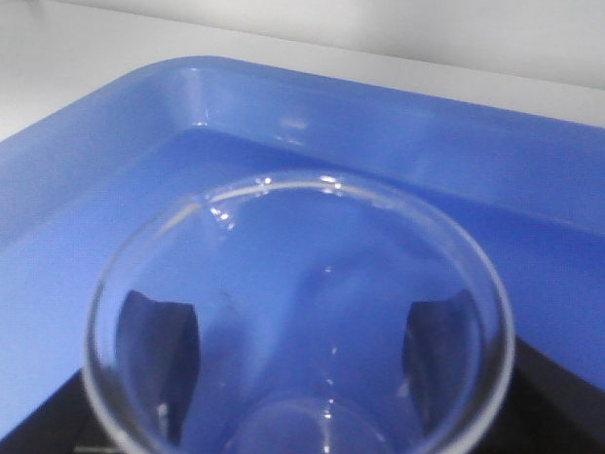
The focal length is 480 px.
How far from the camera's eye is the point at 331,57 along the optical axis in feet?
1.039

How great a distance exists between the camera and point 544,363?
0.255ft

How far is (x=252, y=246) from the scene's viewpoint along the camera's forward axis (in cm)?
18.0

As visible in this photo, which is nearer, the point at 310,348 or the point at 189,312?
the point at 189,312

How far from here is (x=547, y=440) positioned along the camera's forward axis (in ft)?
0.221

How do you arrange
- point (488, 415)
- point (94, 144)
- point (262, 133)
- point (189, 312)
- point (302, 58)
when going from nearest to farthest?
point (488, 415) < point (189, 312) < point (94, 144) < point (262, 133) < point (302, 58)

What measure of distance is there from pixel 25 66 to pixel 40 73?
21 mm

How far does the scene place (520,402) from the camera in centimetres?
7.4

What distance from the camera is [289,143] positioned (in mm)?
231

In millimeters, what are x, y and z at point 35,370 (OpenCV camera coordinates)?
(-84, 45, 155)

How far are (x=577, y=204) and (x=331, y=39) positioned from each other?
0.213 meters

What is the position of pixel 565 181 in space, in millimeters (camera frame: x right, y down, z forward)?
(98, -17, 180)

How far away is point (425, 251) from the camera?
150 mm

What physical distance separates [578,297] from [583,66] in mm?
168

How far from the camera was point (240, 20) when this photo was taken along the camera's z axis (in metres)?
0.365

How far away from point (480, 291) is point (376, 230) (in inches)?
2.06

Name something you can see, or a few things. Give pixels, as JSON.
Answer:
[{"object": "beaker", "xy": [293, 322]}]

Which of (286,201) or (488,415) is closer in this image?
(488,415)
